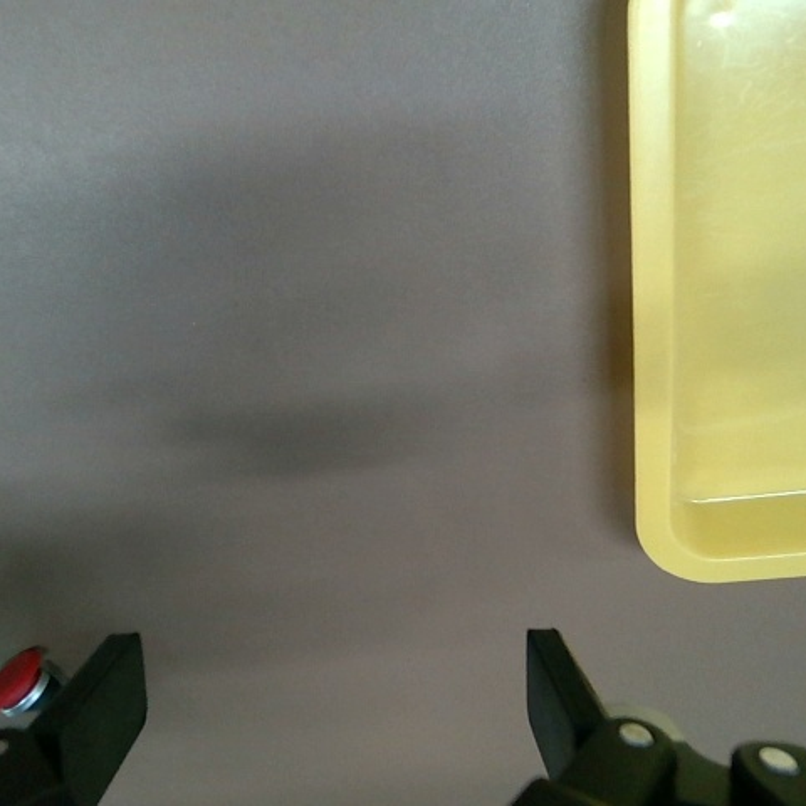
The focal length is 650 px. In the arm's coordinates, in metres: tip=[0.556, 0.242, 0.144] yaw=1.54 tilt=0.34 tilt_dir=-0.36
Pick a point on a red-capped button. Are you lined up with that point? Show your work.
Red-capped button: pixel (17, 675)
Spot straight below the gripper: (387, 402)
Offset right in the image ≈ -0.213 m
Offset up in the image ≈ -0.174 m
Image right, in the arm's axes = (cos(yaw), sin(yaw)) = (cos(1.54), sin(1.54)) = (0.031, 1.000)
Image up, in the arm's axes = (-sin(yaw), cos(yaw)) = (-1.000, 0.031)
Move = offset right * image right + offset up * image up = -0.213 * (0.031, 1.000) + (-0.174) * (-1.000, 0.031) = (0.167, -0.218) m
New position = tip + move = (0.556, 0.242) + (0.167, -0.218) = (0.723, 0.024) m
Length of the move = sqrt(0.167^2 + (-0.218)^2) = 0.275 m
Lined up (within 0.02 m)? 0.275 >= 0.02, so no
